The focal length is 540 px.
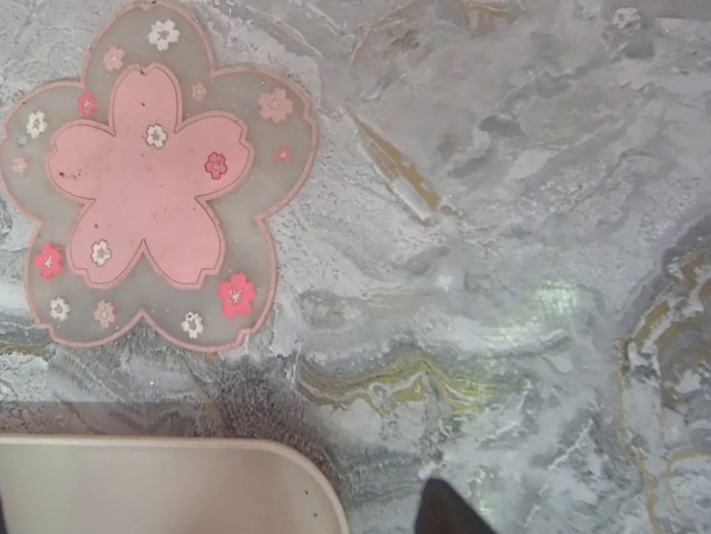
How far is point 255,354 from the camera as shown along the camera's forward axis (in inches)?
9.19

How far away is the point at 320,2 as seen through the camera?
0.235 m

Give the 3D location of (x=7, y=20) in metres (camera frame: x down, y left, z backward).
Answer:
(-0.116, 0.173, -0.229)

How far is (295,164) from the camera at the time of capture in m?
0.234

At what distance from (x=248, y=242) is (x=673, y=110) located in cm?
16.8

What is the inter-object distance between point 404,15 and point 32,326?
8.39 inches

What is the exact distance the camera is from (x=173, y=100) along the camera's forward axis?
23.1cm

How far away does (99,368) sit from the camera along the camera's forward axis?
0.230 meters

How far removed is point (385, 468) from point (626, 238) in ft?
0.402

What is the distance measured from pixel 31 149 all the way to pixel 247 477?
0.564 feet

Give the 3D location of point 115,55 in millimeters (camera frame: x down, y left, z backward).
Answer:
(-94, 112, -230)

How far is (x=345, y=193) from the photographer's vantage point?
0.770ft

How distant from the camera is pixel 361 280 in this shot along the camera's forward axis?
23.5 cm

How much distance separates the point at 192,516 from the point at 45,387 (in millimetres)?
85

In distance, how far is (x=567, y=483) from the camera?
23.9cm

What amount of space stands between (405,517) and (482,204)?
0.391ft

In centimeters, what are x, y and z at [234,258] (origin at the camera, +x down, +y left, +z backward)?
(-0.3, 5.3, -23.2)

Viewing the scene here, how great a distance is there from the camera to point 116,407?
0.231 m
